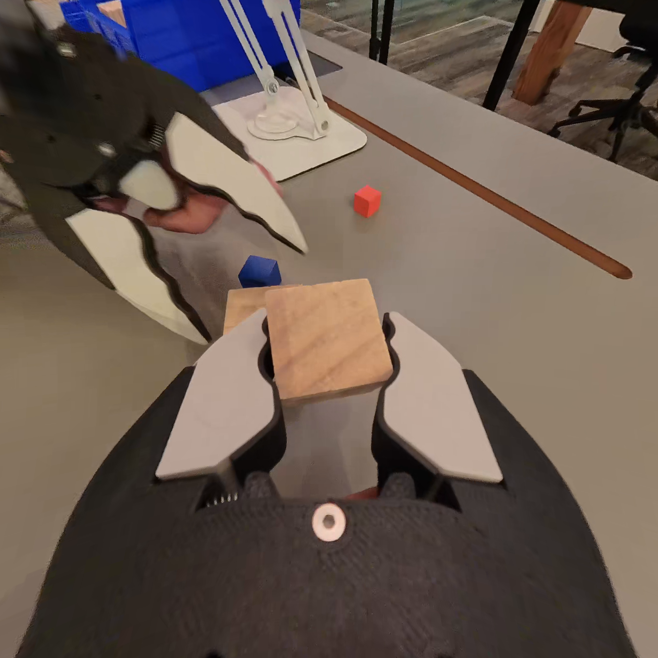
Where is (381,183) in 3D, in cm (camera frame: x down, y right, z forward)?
(-17.1, 6.2, 32.5)

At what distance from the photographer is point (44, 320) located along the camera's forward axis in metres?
0.238

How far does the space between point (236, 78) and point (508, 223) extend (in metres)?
0.516

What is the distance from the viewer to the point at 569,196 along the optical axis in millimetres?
306

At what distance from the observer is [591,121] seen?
1876 mm

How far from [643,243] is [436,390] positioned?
34.4 cm

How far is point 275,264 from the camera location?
0.233 metres

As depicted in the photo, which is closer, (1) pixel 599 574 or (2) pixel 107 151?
(1) pixel 599 574

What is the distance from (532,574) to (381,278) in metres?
0.228

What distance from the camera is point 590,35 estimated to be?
2.535 m

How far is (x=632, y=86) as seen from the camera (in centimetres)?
216.3

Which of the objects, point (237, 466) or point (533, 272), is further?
point (533, 272)

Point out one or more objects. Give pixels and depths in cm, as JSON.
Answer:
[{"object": "grey table", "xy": [480, 338], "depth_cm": 22.1}, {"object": "small red cube", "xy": [367, 201], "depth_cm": 28.0}, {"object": "blue crate", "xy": [199, 39], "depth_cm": 41.0}, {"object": "blue cube", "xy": [259, 272], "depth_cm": 22.6}, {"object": "large plain wooden cube", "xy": [327, 338], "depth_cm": 9.2}, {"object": "brown groove", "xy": [498, 199], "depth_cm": 30.7}]

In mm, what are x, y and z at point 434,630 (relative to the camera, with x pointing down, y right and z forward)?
(43, 15, 39)

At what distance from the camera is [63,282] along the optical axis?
259 mm

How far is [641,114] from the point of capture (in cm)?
159.9

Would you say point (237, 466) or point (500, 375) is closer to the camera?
point (237, 466)

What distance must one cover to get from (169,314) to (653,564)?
30.2 centimetres
